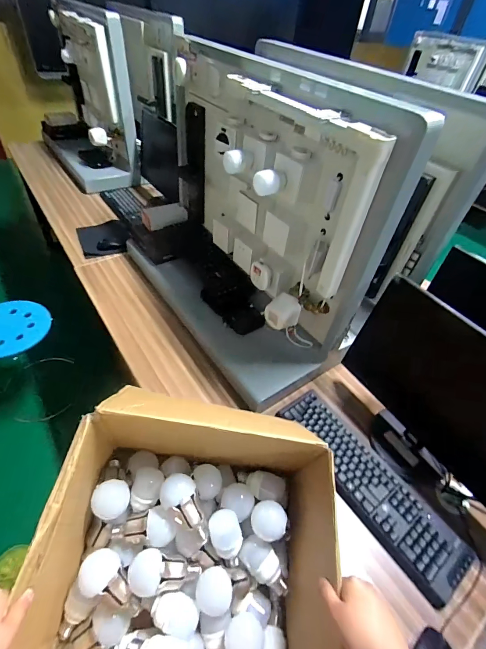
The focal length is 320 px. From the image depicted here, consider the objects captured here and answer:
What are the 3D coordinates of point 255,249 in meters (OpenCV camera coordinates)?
(0.038, -0.236, 1.020)

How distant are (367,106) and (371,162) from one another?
0.390 ft

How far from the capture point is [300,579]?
531 millimetres

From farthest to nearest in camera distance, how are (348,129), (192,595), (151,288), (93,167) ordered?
(93,167) > (151,288) > (348,129) > (192,595)

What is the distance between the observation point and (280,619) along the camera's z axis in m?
0.544

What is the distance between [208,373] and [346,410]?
1.341 ft

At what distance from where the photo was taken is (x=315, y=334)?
35.92 inches

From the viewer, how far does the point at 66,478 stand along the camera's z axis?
16.90 inches

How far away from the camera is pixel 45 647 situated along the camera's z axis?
0.464m

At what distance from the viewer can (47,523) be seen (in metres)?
0.397

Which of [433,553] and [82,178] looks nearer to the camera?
[433,553]

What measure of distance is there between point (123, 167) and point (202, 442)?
1.788 metres

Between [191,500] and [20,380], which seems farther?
[20,380]

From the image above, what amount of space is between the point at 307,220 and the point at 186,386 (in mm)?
558

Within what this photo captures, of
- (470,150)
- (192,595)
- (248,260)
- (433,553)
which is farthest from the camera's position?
(248,260)

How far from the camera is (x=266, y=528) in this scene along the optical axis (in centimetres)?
53.9

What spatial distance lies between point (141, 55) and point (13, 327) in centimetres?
166.7

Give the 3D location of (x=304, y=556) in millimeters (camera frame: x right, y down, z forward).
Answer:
(100, 378, 528)

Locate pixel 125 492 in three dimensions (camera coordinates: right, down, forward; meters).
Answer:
(-0.197, 0.281, 0.540)

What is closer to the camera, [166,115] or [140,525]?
[140,525]

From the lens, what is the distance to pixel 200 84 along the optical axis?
963 mm

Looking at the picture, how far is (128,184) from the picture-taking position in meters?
1.809

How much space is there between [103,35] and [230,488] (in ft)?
5.997
